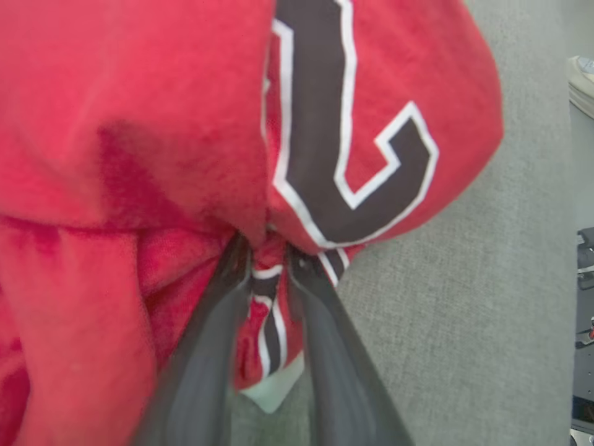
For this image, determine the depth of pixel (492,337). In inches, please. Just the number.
5.4
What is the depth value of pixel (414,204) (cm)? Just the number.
9.2
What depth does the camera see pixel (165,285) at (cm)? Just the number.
8.4
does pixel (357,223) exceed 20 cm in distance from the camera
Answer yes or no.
no
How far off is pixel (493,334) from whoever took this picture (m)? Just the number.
0.139
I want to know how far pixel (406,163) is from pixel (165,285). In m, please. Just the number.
0.077
